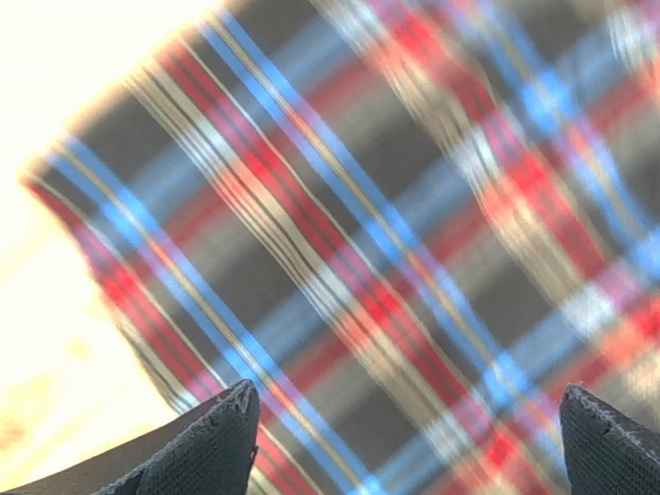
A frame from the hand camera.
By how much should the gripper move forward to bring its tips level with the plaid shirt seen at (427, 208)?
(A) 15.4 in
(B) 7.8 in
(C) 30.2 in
B

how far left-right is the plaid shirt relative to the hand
right by 0.4 in

